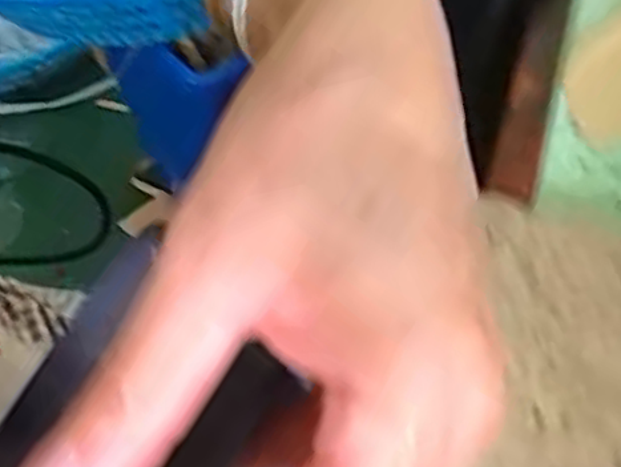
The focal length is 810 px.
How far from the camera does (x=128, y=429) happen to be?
14.2 centimetres

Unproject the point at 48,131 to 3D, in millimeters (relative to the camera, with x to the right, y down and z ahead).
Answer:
(-421, -166, 1288)

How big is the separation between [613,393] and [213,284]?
0.158 m

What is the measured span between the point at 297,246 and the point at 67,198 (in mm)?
1211

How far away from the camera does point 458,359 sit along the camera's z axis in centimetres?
12.5

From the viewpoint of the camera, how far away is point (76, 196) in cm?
127.9

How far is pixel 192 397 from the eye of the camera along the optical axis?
0.145 metres

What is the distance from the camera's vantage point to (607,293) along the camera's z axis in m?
0.268

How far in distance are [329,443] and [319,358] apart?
0.55 inches

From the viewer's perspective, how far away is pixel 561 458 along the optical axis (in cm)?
24.1

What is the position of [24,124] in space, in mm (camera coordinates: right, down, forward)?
(-460, -177, 1288)

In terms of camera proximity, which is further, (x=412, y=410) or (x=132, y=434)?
(x=132, y=434)

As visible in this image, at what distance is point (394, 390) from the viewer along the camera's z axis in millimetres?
123

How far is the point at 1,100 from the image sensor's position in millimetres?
1275

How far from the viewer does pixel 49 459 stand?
142 millimetres

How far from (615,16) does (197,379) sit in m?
0.304

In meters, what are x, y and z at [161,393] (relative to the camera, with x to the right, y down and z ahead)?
(-0.026, 0.027, 0.142)
